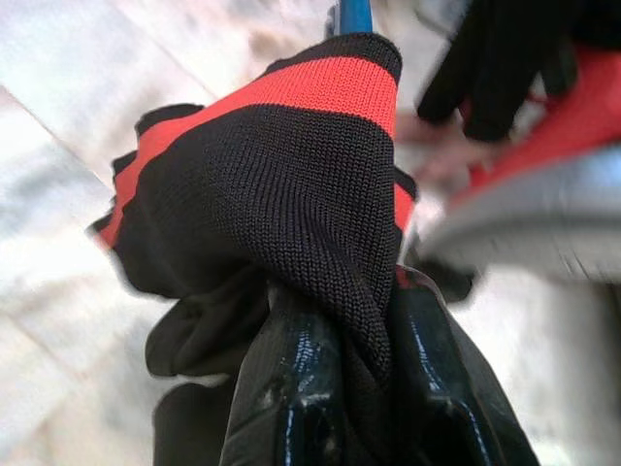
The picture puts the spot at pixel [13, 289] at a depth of 0.674 meters.
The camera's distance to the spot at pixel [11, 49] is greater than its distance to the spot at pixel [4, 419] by 0.230 meters.
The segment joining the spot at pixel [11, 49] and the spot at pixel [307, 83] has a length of 1.054 meters.
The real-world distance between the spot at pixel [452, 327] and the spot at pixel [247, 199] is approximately 0.043 meters.
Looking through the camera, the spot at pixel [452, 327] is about 0.067 meters away.
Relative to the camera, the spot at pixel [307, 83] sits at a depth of 0.090 meters.
